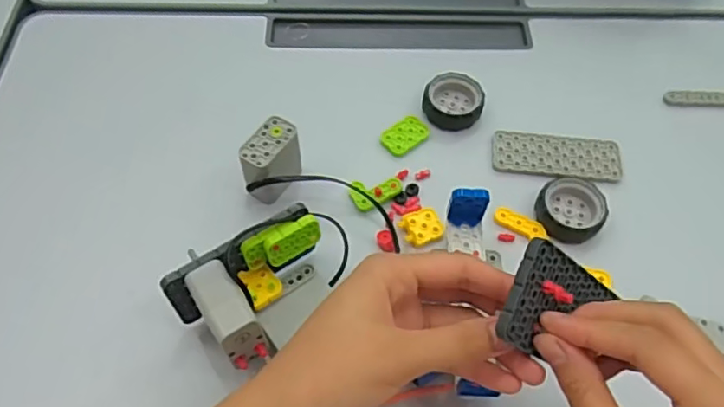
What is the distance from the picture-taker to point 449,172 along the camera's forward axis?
18.12 inches

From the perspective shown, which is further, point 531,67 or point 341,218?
point 531,67

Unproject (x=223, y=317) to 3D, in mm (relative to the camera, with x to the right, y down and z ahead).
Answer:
(-77, 64, 327)

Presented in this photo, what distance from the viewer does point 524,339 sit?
26.9cm

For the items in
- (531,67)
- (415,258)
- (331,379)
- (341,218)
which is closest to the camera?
(331,379)

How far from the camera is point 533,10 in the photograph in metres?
0.558

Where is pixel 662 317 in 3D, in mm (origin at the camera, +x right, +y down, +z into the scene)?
(132, 50, 255)

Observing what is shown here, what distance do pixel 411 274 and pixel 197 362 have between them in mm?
174

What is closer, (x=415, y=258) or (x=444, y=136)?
(x=415, y=258)

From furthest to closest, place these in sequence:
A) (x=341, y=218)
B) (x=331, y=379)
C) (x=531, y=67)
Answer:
(x=531, y=67), (x=341, y=218), (x=331, y=379)

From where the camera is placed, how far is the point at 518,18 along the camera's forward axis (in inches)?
21.91

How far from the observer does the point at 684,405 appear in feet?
0.752

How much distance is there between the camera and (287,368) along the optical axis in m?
0.262

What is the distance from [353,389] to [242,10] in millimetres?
409

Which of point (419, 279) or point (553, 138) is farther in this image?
point (553, 138)

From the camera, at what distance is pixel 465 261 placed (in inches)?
11.40

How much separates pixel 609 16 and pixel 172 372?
49.4 centimetres

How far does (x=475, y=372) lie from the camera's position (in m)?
0.290

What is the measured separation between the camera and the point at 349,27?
55.6 centimetres

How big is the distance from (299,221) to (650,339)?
207mm

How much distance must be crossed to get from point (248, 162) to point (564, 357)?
242 millimetres

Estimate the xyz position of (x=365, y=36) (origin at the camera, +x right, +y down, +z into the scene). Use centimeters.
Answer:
(0.3, -15.8, 55.3)

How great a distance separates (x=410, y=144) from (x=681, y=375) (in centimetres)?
28.0
